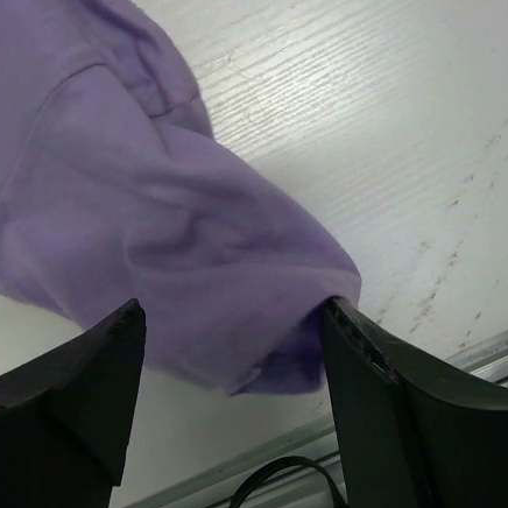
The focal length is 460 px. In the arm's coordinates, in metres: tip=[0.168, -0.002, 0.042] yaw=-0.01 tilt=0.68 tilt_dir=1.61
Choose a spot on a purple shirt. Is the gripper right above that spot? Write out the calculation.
Purple shirt: pixel (42, 166)
Going straight down, the gripper lands at: (234, 279)
Error right in the picture: about -0.081 m
Error up in the picture: about 0.046 m
Picture right, in the arm's axes = (cos(yaw), sin(yaw)) = (cos(-0.01), sin(-0.01)) = (1.000, -0.010)
Picture up, in the arm's axes = (-sin(yaw), cos(yaw)) = (0.010, 1.000)
Move = error right * picture right + error up * picture up = -0.081 * (1.000, -0.010) + 0.046 * (0.010, 1.000) = (-0.081, 0.047) m
Target = tip + move = (0.168, -0.002) + (-0.081, 0.047) = (0.087, 0.045) m
Distance to move = sqrt((-0.081)^2 + 0.047^2) = 0.094 m
Lined up (within 0.02 m)? 0.094 >= 0.02, so no
